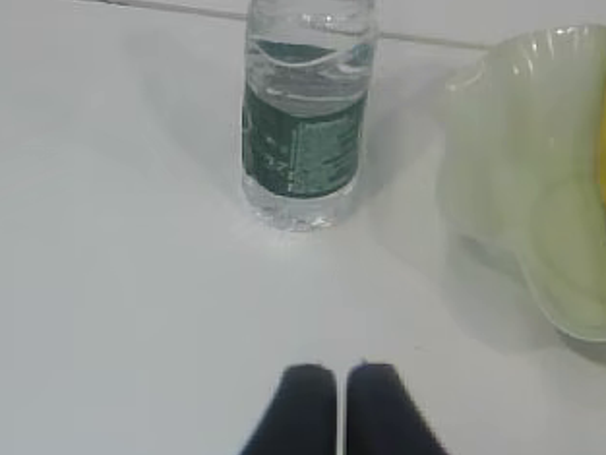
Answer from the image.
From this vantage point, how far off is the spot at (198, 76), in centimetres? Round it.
55 centimetres
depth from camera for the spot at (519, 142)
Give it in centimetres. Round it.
50 centimetres
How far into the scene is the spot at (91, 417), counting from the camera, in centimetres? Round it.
40 centimetres
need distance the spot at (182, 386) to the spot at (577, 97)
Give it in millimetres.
263 millimetres
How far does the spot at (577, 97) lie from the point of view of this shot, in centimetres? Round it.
51 centimetres
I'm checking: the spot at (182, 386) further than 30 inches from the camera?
no
